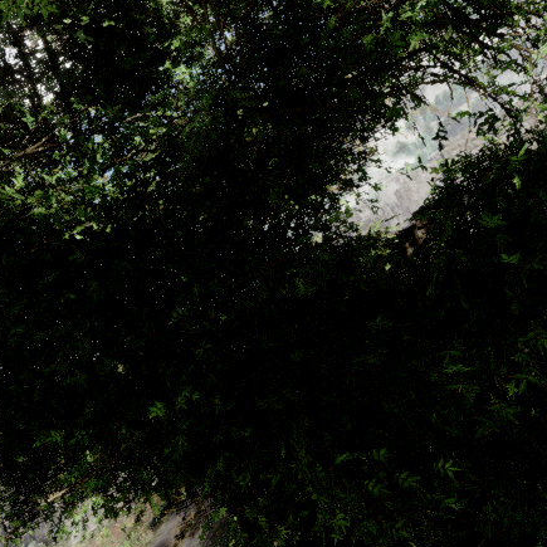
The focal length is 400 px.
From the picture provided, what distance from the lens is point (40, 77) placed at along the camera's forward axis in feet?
14.8

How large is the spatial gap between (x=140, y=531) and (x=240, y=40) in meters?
19.8

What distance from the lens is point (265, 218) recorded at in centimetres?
308

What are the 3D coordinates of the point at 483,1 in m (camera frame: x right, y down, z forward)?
(1.18, -1.56, 2.56)

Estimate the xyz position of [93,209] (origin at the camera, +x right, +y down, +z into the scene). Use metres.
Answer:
(-1.56, -0.54, 3.30)

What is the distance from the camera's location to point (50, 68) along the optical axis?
420cm

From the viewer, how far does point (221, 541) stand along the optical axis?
12989 mm

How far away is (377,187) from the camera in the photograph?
4750 millimetres

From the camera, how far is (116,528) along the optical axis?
58.5ft

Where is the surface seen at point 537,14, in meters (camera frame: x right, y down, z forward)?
(1.47, -1.47, 2.57)

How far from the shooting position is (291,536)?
5.95 meters

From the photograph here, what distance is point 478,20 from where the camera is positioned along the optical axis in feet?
9.31

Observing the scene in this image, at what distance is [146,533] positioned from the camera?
16002 millimetres
